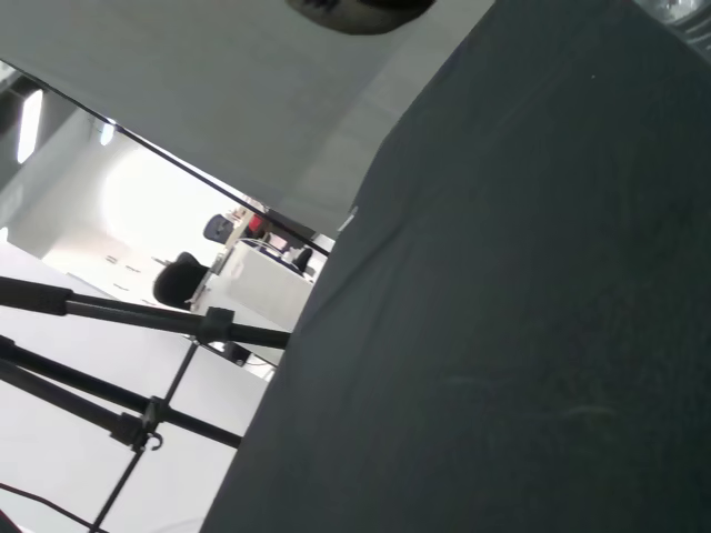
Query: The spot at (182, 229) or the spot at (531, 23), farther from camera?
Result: Looks like the spot at (182, 229).
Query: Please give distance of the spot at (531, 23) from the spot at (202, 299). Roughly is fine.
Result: They're about 228 centimetres apart.
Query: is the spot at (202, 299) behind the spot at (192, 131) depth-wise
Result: Yes.
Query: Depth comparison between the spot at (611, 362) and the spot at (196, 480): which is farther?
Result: It's the spot at (196, 480).
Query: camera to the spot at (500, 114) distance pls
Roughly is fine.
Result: About 47 centimetres from the camera.
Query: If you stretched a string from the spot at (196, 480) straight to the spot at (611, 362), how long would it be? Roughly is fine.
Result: I'd say 196 centimetres.
